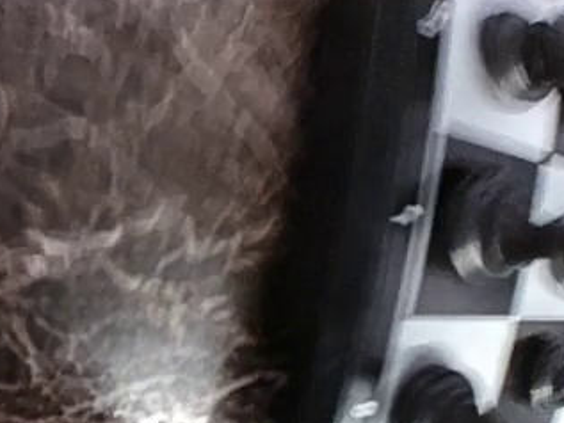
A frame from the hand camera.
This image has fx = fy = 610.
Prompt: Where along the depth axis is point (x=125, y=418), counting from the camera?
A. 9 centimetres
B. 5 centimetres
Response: A

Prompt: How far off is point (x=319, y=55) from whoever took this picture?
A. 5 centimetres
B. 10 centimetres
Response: B

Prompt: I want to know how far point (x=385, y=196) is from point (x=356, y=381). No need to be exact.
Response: 3 centimetres

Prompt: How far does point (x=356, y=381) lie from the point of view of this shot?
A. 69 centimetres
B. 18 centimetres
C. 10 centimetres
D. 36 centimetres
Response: C

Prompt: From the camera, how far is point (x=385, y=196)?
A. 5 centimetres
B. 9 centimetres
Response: B

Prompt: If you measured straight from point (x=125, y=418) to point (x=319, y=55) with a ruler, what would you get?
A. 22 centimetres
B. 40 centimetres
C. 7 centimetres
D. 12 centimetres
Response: C

